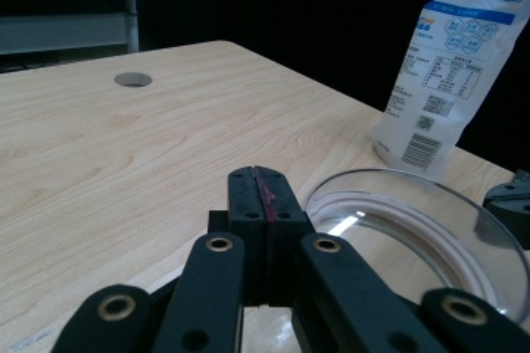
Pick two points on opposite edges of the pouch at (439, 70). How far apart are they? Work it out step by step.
True size ≈ 7.4 cm
Endpoints: (407, 53), (484, 95)
Size in the image = √((484 - 407)² + (95 - 53)²) = 88 px
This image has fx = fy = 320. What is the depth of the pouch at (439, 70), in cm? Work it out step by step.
Depth = focal length × true size / size in the image = 320 × 7.4 / 88 = 26.9 cm
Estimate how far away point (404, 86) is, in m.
0.306
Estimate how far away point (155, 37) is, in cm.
178.2
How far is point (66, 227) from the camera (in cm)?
22.9
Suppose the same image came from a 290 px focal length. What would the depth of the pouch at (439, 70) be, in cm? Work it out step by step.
Depth = focal length × true size / size in the image = 290 × 7.4 / 88 = 24.4 cm
